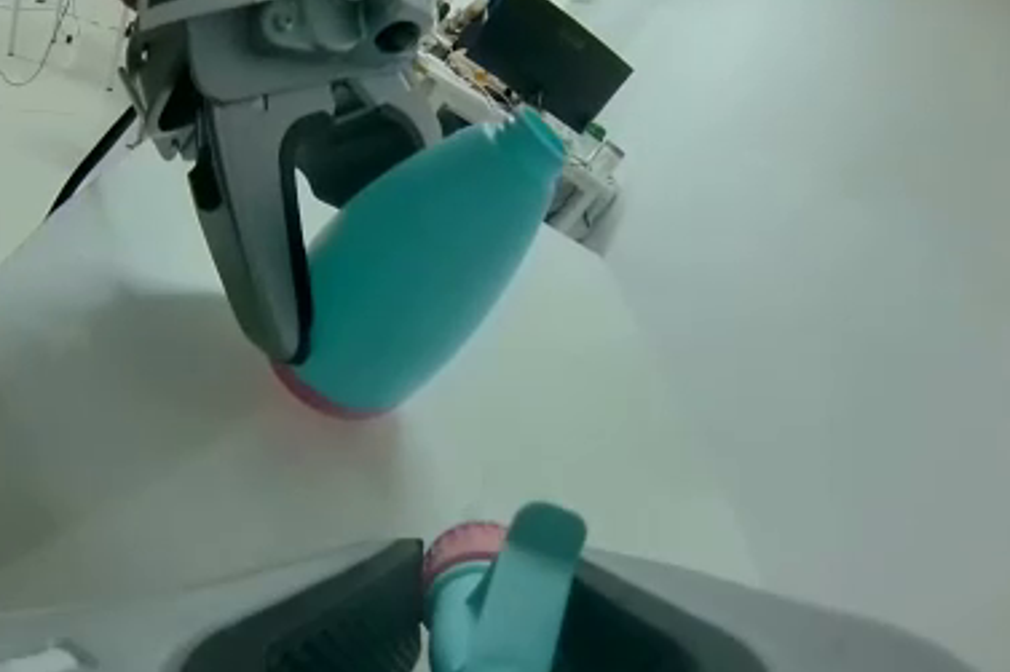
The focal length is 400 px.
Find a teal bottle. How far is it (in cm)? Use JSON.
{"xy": [413, 263], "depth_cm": 13.2}
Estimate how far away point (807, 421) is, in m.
0.839
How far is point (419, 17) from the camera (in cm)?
12.8
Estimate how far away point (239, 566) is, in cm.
12.5
